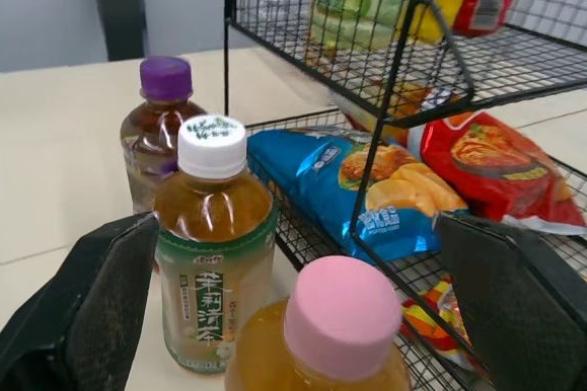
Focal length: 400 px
direct distance the red bottle seen at (491, 10)–the pink cap seen at (345, 309) (meters):
0.303
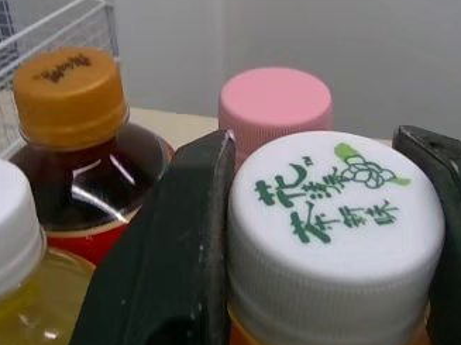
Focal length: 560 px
direct distance the orange cap seen at (66, 90)–the white cap seen at (337, 224) (meters):
0.101
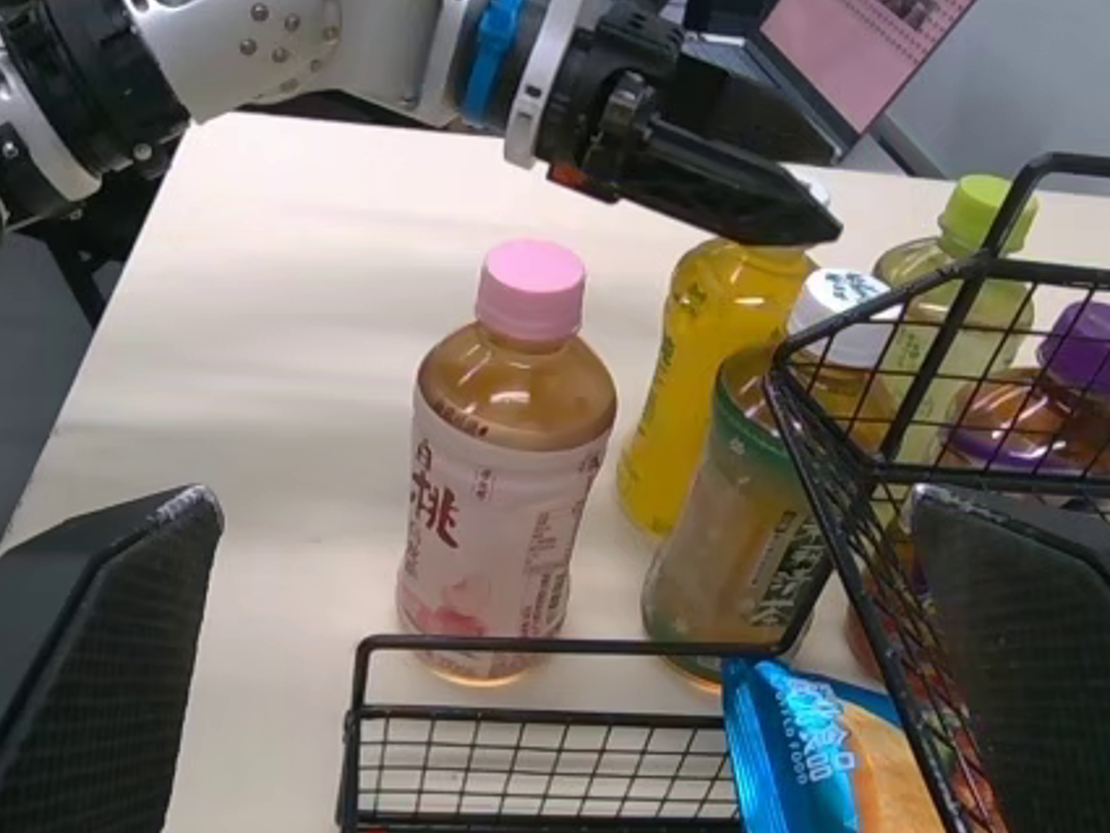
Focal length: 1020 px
direct distance the pink cap seen at (531, 285)–the lime cap seen at (978, 194) (meters):
0.175
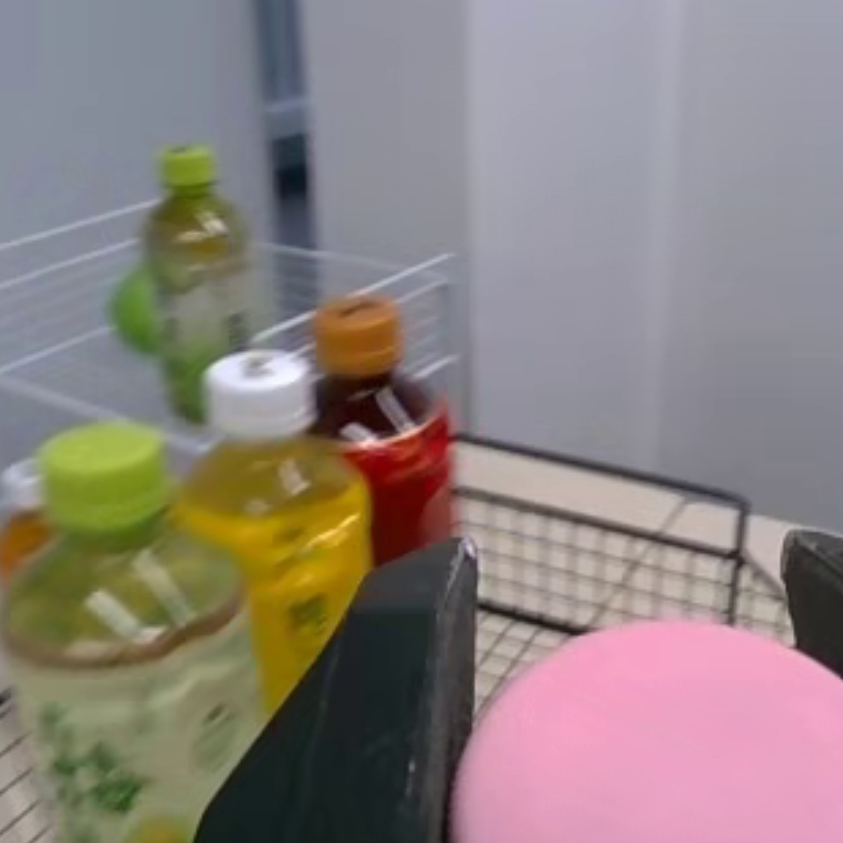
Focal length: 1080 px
direct distance the white cap seen at (257, 391)–the orange cap seen at (356, 326) (meters):
0.063
